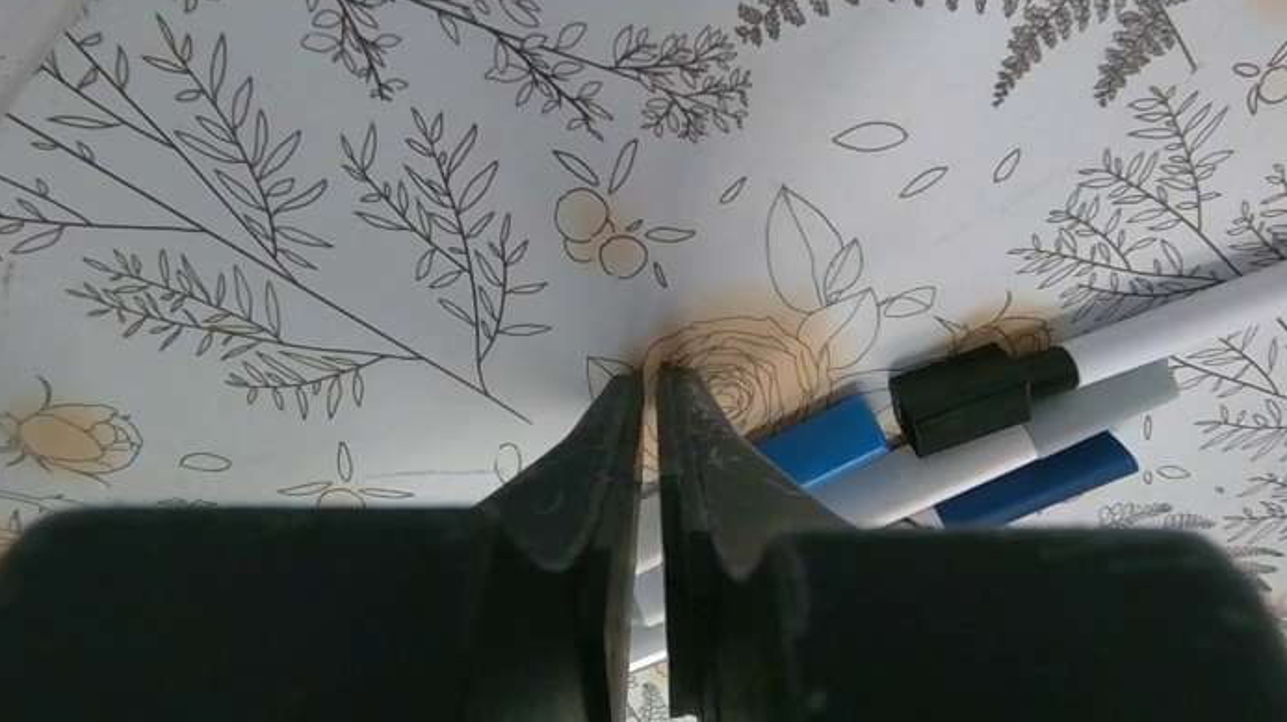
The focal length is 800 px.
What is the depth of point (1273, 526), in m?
0.197
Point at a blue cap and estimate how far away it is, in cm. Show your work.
Position in the image: (834, 442)
Endpoints: (810, 421), (836, 474)
Size in pixels = sqrt((836 - 810)**2 + (474 - 421)**2) = 59 px
Real size ~ 1.1 cm
Distance from the camera = focal length * real size / size in pixels = 800 * 1.1 / 59 = 14.9 cm
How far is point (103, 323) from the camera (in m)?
0.131
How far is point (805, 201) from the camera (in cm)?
13.6
